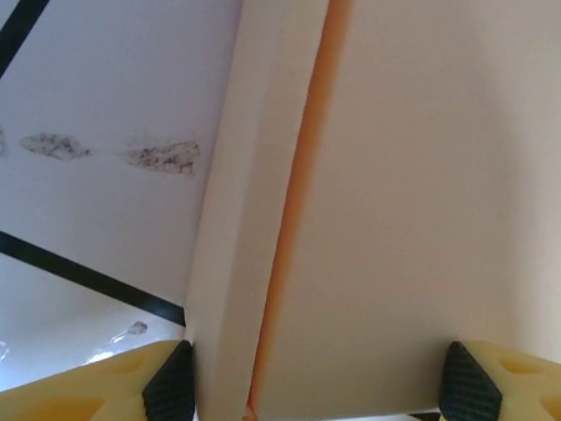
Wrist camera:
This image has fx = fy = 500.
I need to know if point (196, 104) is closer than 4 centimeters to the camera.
no
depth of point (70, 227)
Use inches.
Around 4 inches.
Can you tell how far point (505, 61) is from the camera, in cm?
I'd estimate 9 centimeters.
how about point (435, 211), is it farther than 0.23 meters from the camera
no
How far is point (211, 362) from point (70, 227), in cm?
Roughly 4 centimeters.
